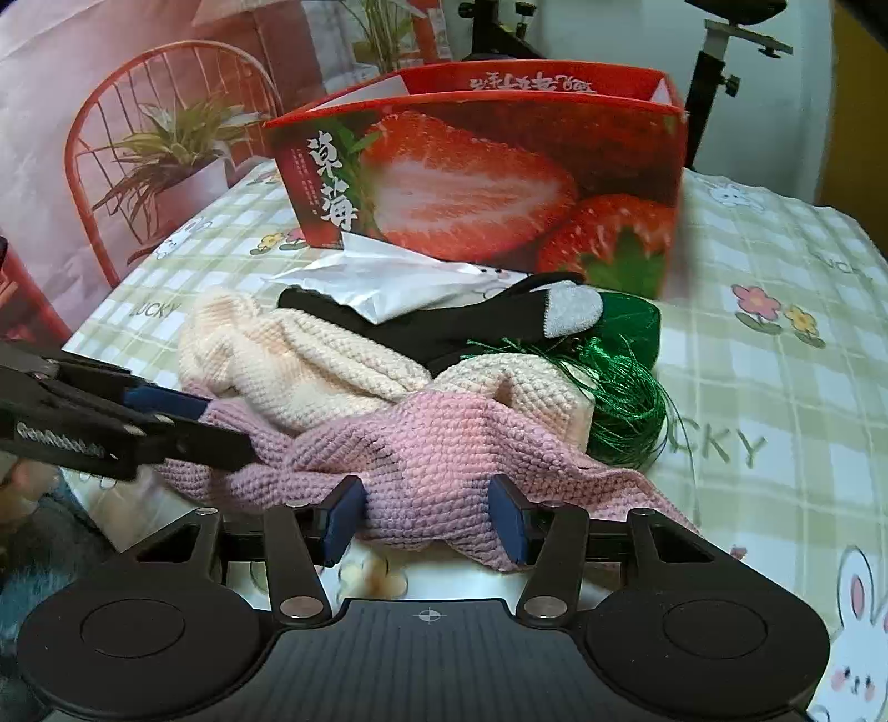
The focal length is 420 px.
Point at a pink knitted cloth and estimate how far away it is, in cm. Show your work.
Pixel: (427, 457)
Edges: (413, 548), (448, 392)
Apparent size = sqrt((448 - 413)**2 + (548 - 392)**2) = 160 px
True size ~ 5.7 cm
Depth = focal length * true size / apparent size = 420 * 5.7 / 160 = 15.0 cm
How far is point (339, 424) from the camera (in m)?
0.159
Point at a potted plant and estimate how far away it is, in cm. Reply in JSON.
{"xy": [177, 161], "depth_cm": 53.3}
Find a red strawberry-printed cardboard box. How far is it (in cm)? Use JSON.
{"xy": [504, 164], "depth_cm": 22.4}
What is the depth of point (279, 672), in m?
0.042
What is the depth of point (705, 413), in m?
0.181
